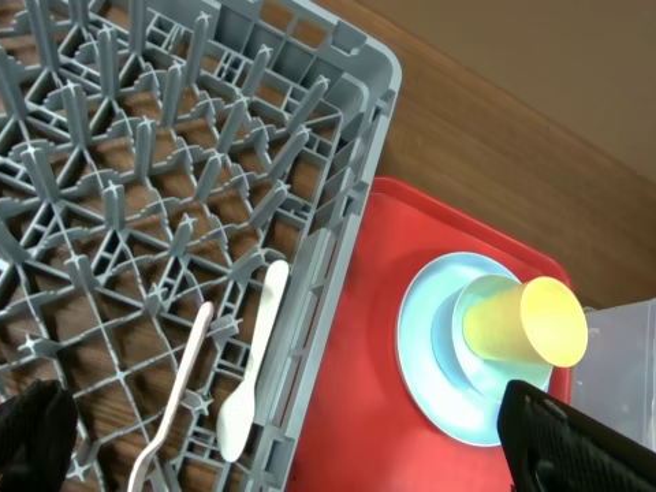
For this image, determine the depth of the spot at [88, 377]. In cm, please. About 31.1 centimetres from the camera.
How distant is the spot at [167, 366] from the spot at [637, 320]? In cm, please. Around 44.1 centimetres, point to point.
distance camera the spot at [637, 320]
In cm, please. About 45.6 centimetres.
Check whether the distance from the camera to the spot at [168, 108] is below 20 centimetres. no
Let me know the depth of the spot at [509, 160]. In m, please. The spot at [509, 160] sits about 0.559 metres away.
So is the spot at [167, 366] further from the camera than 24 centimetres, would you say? yes
